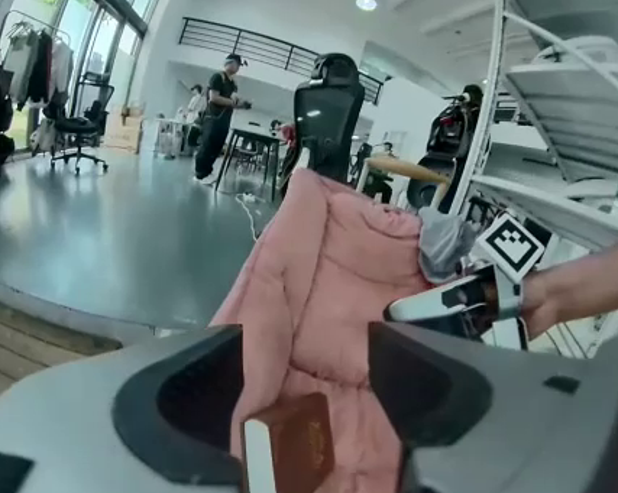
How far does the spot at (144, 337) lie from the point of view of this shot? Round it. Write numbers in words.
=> fifty-four centimetres
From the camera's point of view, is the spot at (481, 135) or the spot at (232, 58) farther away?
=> the spot at (232, 58)
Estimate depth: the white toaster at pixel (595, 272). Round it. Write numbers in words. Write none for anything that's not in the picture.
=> none
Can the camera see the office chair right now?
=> yes
